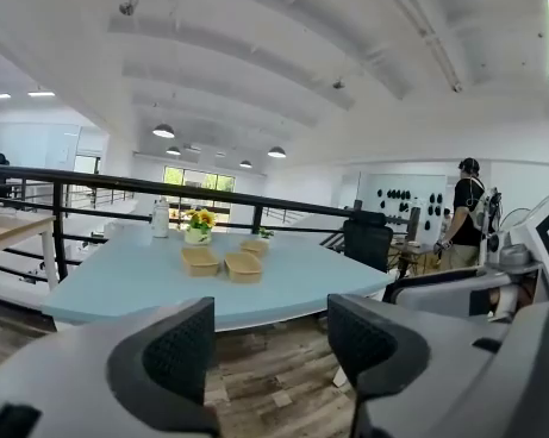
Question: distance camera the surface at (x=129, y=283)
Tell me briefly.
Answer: 0.38 m from the camera.

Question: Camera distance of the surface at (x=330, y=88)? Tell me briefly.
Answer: I'd estimate 3.47 m.

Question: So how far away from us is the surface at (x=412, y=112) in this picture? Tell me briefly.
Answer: Roughly 2.81 m.

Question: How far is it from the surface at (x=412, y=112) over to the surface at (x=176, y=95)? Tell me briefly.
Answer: It comes to 5.58 m.

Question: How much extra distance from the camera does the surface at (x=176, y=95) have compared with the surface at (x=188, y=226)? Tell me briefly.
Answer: 2.95 m farther.

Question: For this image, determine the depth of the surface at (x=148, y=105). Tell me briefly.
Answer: The surface at (x=148, y=105) sits about 3.90 m away.

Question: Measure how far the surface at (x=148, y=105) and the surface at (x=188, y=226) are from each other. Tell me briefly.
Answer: Best guess: 5.52 m.

